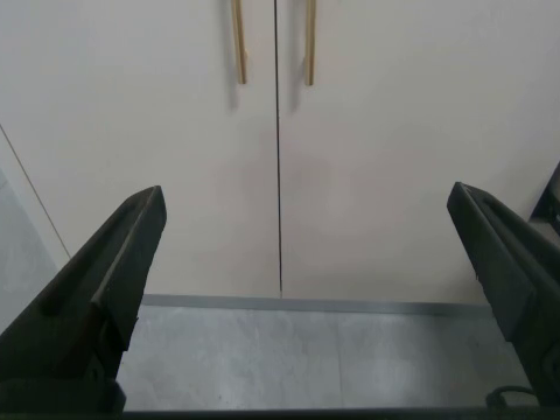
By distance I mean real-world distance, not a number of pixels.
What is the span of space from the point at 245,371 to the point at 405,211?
0.45 meters

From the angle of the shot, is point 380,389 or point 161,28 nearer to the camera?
point 161,28

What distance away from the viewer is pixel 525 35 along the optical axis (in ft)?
1.47

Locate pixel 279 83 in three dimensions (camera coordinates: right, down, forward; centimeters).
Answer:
(-0.1, -16.5, 49.9)

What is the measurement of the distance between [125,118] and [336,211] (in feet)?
1.15

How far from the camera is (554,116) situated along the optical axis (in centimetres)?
51.3

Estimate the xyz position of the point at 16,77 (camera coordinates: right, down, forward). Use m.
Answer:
(-0.345, -0.174, 0.500)

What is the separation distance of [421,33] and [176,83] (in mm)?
309

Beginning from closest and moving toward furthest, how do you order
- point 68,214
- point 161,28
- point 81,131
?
point 161,28, point 81,131, point 68,214

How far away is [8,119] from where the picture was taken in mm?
540

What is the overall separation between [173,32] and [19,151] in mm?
312

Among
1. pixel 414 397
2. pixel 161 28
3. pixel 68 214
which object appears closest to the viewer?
pixel 161 28

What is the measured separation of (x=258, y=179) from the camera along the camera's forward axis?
60.0 centimetres

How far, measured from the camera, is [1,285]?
0.61 m

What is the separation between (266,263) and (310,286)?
0.11 meters

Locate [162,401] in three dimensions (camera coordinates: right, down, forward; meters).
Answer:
(-0.226, 0.368, 0.730)

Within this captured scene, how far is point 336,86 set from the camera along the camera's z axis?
49.9 centimetres

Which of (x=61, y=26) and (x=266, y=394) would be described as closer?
(x=61, y=26)

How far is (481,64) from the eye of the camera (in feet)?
1.55

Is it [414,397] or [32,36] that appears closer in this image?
[32,36]

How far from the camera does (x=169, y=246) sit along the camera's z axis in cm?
70.2

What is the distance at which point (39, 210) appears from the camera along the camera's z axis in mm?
650

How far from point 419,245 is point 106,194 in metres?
0.54
